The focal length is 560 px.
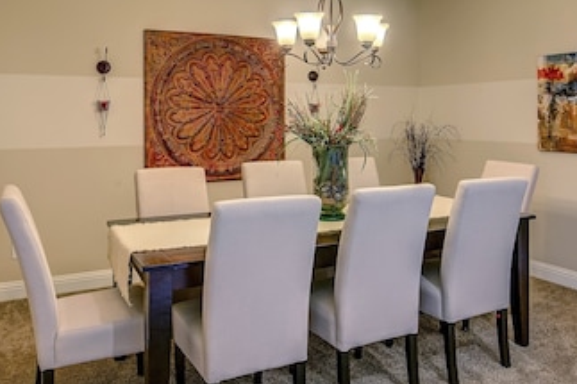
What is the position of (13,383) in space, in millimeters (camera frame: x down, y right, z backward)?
(896, -1314, -2883)

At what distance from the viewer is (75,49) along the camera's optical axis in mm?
4008

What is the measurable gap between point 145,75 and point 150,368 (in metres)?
2.57

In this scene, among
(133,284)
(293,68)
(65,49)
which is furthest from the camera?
(293,68)

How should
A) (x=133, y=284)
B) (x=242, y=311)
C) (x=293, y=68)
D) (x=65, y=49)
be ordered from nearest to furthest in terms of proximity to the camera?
(x=242, y=311) → (x=133, y=284) → (x=65, y=49) → (x=293, y=68)

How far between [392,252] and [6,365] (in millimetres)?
2076

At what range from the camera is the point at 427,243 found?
9.30 ft

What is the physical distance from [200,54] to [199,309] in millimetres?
2446

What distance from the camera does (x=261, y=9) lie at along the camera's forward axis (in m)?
4.60

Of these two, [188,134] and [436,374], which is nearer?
[436,374]

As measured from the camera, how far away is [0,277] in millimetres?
4008

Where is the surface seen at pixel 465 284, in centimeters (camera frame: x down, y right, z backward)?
(44, 86, -277)

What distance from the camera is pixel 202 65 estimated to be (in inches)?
173

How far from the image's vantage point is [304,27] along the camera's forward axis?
8.94 feet

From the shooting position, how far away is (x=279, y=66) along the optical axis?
4688 millimetres

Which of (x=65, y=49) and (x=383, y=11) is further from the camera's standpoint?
(x=383, y=11)

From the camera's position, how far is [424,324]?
358cm

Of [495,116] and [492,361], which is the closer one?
[492,361]

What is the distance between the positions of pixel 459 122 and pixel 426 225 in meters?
2.74

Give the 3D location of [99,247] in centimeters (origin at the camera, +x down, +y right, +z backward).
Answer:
(39, -139, -427)

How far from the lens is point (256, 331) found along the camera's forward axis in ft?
7.40

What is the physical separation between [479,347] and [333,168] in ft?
4.26

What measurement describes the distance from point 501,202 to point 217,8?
9.22ft
